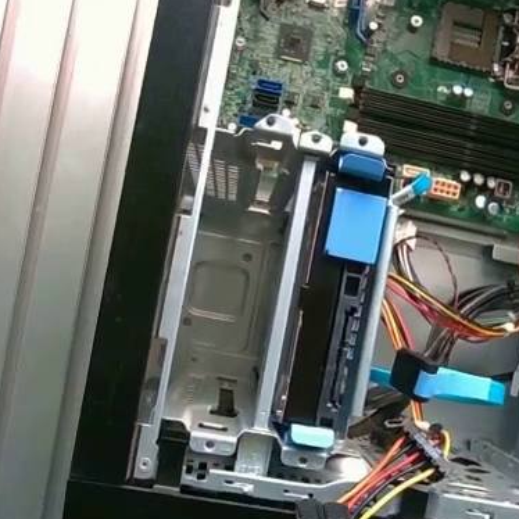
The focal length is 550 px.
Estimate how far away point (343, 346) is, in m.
0.22
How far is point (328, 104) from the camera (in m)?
0.35
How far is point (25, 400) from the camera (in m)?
0.35
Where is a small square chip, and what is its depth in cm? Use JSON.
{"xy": [296, 38], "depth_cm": 34.7}
